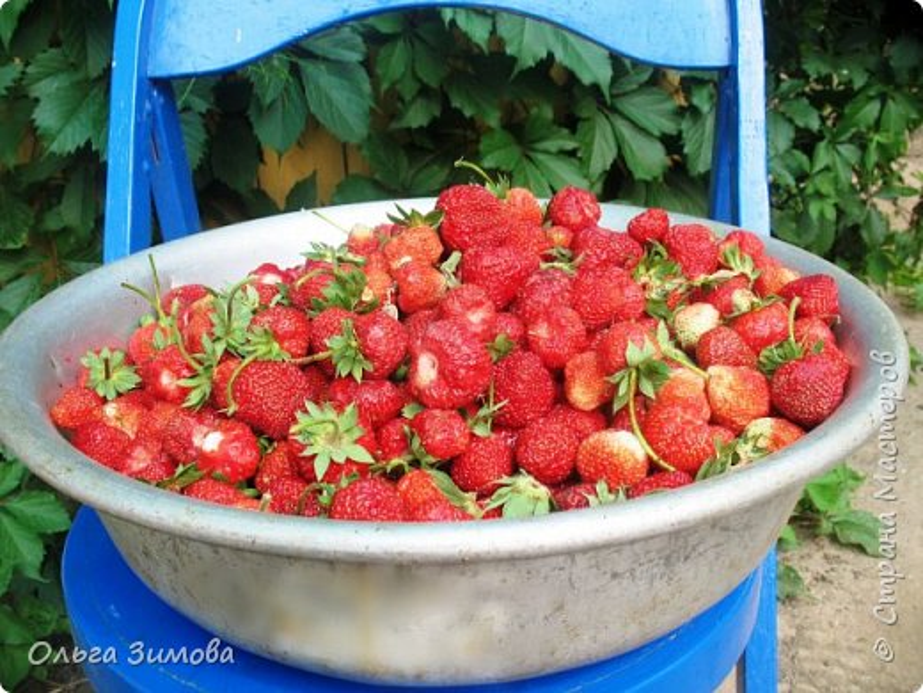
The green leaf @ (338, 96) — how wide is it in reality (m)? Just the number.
0.047
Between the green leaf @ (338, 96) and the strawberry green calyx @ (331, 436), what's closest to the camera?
strawberry green calyx
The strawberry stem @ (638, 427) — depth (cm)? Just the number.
71.4
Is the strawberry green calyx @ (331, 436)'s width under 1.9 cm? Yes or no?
No.
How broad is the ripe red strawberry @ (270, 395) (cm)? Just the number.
3.7
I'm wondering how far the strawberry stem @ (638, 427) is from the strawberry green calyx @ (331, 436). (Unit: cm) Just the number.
13.7
